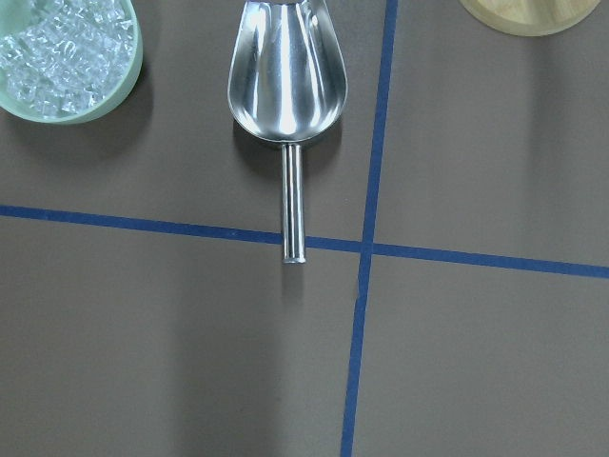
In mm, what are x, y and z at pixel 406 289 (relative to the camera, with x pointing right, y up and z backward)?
(88, -55, -384)

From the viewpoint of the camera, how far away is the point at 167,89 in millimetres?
399

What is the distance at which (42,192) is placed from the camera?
396 millimetres

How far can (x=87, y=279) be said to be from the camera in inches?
15.39

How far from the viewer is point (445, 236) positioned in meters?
0.386

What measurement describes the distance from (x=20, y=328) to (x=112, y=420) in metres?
0.116

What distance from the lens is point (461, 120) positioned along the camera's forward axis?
392 millimetres

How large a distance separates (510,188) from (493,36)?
13.9 centimetres

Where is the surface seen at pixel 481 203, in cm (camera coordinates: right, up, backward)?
(15.5, 2.1, -38.7)

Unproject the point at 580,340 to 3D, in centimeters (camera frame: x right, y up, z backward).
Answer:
(23.8, -9.8, -37.9)

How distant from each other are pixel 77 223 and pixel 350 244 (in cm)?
24.5

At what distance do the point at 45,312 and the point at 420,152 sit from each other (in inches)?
14.25

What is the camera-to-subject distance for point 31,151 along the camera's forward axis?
0.398m

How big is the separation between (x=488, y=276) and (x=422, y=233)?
0.224 ft

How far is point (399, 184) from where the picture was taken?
1.278 ft

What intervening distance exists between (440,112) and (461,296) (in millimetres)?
163

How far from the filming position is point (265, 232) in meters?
0.390

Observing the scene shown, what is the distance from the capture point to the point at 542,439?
14.76 inches
